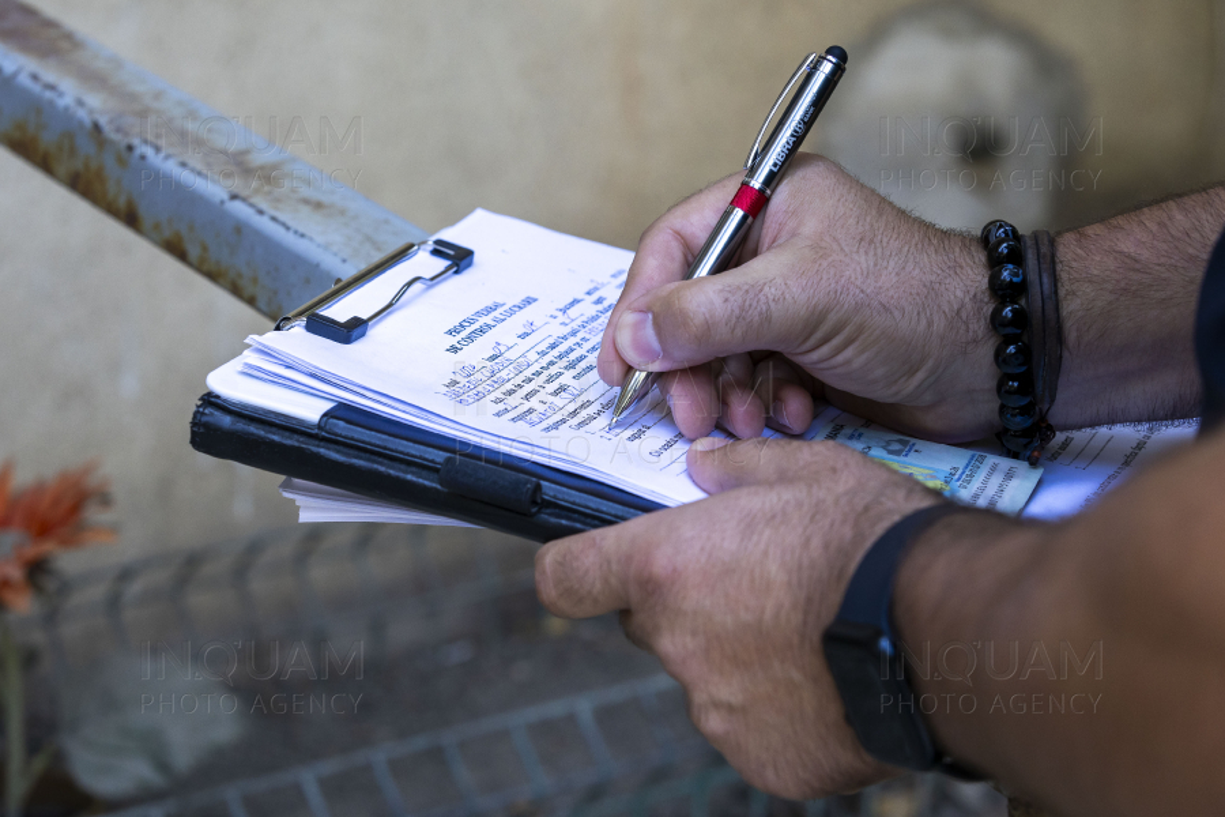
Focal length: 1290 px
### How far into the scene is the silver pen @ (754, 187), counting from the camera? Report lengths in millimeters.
454 millimeters.

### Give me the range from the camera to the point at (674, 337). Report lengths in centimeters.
41.3 centimeters.

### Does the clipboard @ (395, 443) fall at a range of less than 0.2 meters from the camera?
No.

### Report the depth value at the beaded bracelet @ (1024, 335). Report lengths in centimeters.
44.3 centimeters.

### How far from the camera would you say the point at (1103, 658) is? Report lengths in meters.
0.272 meters.

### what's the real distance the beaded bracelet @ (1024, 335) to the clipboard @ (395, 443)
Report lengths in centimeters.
21.6 centimeters.

